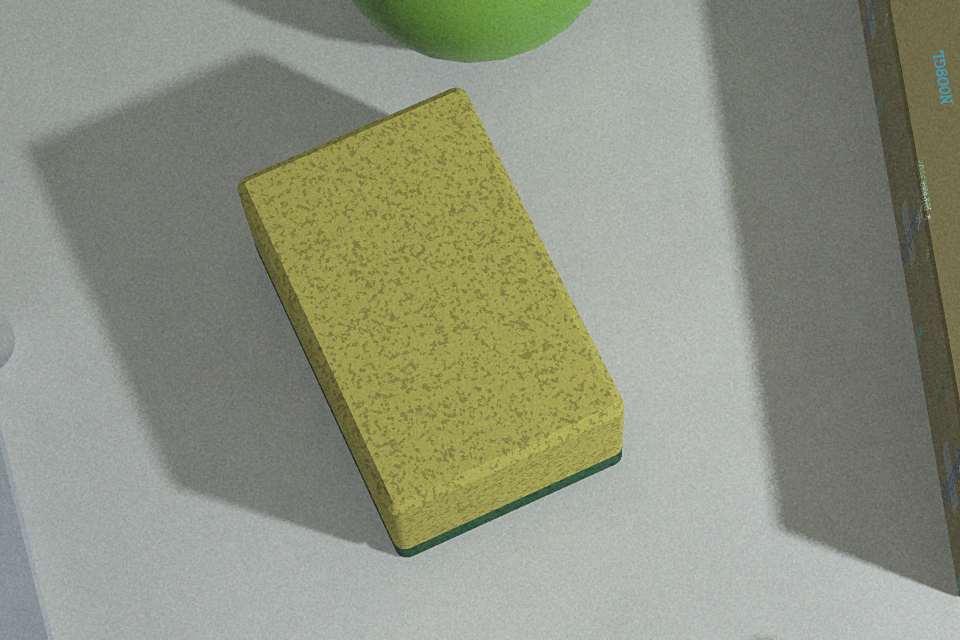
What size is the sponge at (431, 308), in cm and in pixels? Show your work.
Real size: about 9.1 cm
Edges: (350, 132), (522, 505)
Size in the image = sqrt((522 - 350)^2 + (505 - 132)^2) = 411 px
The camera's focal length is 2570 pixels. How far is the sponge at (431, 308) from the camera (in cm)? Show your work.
Depth = focal length * real size / size in the image = 2570 * 9.1 / 411 = 56.9 cm
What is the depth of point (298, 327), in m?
0.56
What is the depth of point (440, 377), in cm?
54.5
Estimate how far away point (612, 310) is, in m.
0.59
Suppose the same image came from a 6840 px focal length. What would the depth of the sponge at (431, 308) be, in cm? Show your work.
Depth = focal length * real size / size in the image = 6840 * 9.1 / 411 = 151.4 cm
